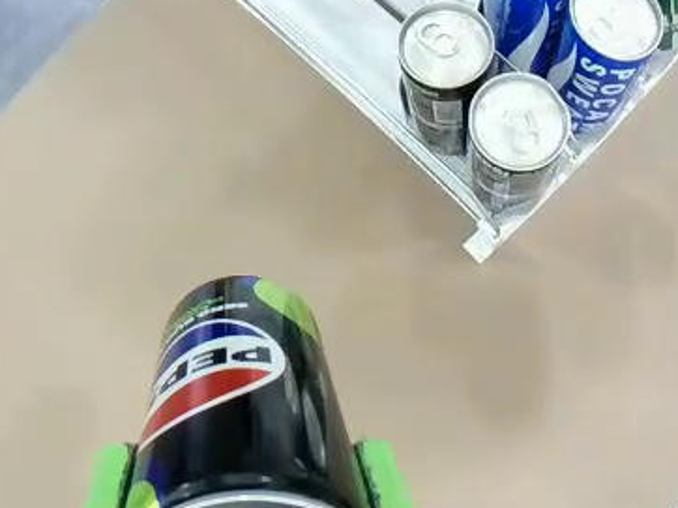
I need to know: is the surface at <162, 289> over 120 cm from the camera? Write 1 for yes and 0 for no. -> 0
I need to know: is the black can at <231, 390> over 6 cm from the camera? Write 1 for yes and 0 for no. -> 1
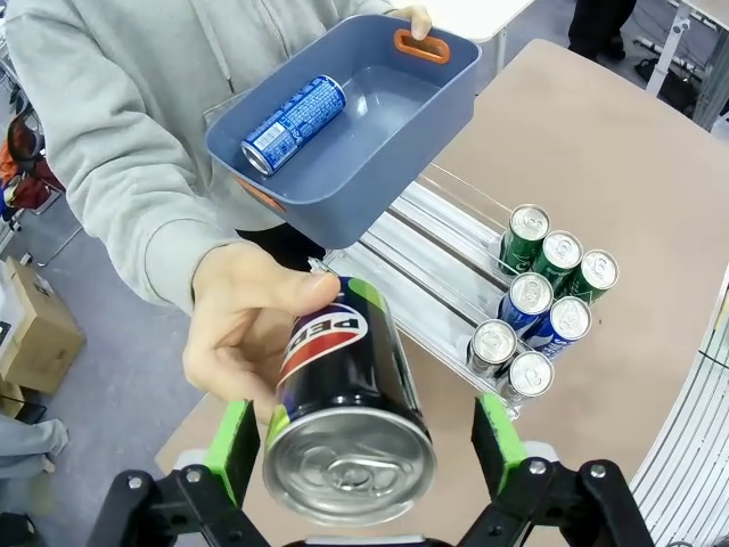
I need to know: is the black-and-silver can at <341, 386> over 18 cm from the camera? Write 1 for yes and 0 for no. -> 0
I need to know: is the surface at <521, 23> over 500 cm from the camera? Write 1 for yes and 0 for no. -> 0
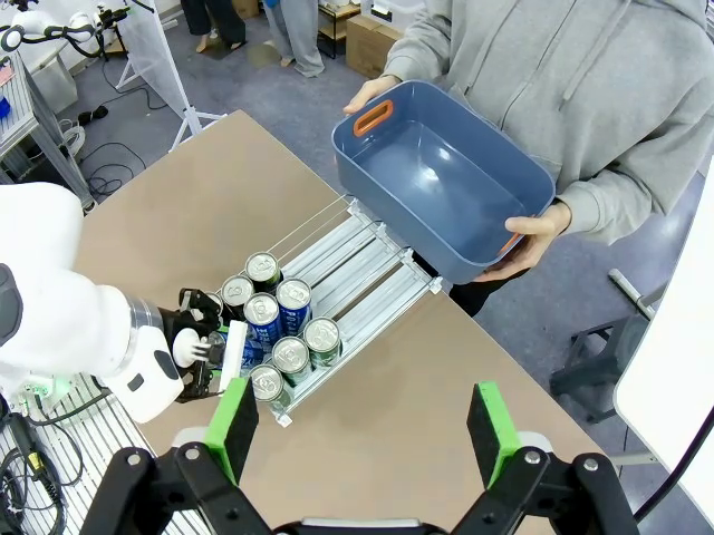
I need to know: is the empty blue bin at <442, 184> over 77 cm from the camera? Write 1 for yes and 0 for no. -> 0
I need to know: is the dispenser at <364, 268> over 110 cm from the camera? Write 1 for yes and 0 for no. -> 0
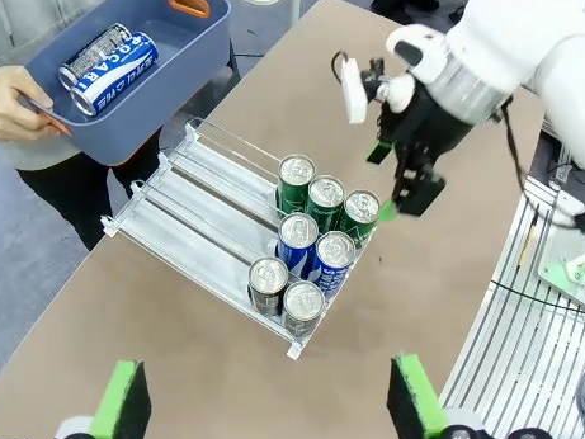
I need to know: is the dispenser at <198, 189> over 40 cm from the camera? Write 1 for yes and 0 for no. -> 1
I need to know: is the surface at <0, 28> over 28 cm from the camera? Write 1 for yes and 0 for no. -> 1
